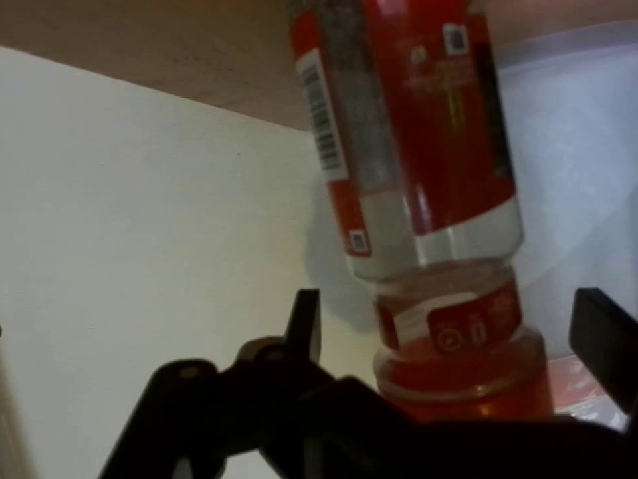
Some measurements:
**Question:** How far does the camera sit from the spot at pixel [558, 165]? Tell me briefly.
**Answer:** Depth: 24.2 cm.

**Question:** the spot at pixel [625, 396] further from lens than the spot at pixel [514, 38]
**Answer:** no

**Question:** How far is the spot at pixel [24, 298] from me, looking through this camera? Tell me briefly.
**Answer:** It's roughly 57.3 cm from the lens.

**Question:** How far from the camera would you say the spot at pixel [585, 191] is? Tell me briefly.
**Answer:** I'd say 24.2 cm.

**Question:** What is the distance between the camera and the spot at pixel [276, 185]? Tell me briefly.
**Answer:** Close to 49.4 cm.

